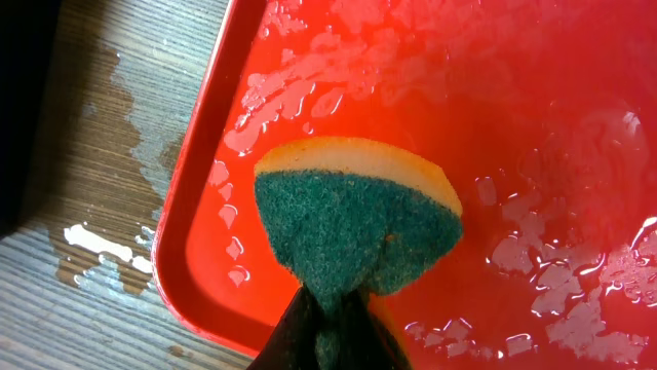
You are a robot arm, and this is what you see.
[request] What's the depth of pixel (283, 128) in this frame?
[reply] 18.6 cm
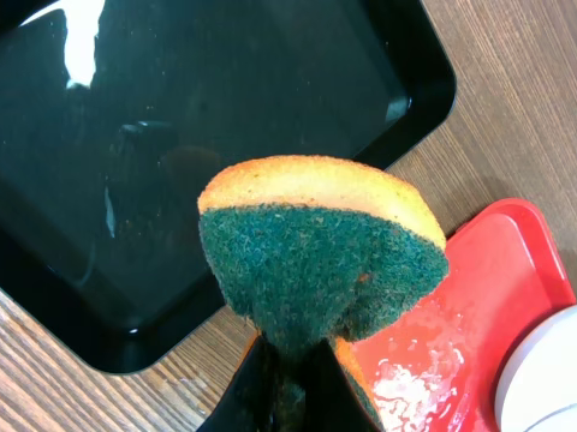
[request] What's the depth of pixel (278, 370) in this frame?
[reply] 7.6 cm
